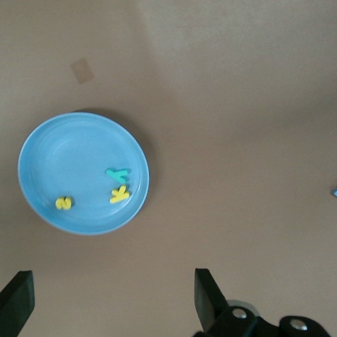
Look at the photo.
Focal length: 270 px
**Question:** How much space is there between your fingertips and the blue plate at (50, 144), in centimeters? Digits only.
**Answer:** 29.1

